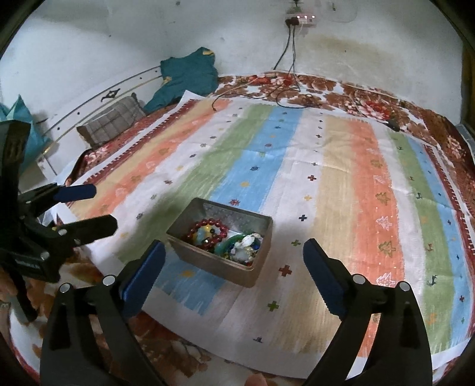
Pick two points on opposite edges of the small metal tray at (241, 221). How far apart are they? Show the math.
Actual size ≈ 10.9 cm
Opposite edges: (206, 270), (231, 206)
Size in the image = √((231 - 206)² + (270 - 206)²) = 69 px
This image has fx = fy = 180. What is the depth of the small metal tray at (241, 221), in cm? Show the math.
Depth = focal length · actual size / size in the image = 180 · 10.9 / 69 = 28.4 cm
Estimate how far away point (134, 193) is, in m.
0.426
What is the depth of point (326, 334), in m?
0.172
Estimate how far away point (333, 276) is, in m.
0.074
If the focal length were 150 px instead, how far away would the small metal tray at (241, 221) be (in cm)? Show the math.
Depth = focal length · actual size / size in the image = 150 · 10.9 / 69 = 23.7 cm
